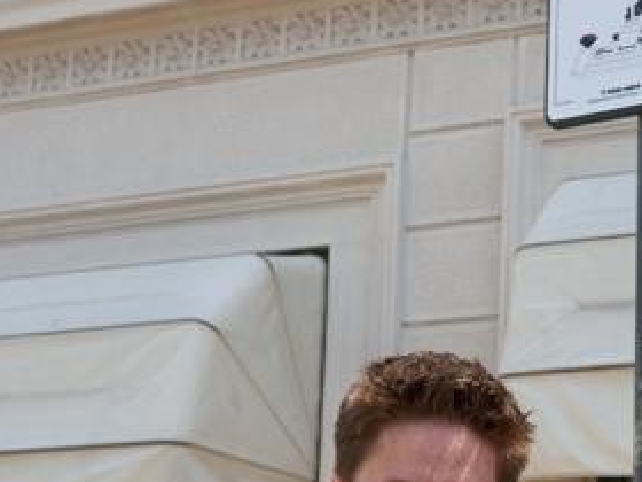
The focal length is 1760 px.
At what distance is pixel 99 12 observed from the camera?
852cm

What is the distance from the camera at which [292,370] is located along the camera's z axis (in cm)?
753

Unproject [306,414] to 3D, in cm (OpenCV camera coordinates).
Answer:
(-6, 73, 756)

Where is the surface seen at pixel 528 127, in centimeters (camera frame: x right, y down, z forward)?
(86, -48, 734)

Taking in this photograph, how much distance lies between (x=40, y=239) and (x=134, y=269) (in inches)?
31.0

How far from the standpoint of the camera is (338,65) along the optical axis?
796cm

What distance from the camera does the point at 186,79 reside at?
8332mm

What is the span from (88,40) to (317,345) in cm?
201

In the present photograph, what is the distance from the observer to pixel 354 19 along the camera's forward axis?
7.98m

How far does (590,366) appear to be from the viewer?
20.5 feet

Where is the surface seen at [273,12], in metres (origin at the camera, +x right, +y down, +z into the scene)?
(-0.20, -1.04, 8.19)

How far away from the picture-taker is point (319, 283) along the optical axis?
777 centimetres

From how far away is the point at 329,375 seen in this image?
7.59 metres

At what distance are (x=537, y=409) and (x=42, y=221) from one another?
3.12m

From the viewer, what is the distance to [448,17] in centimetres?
773
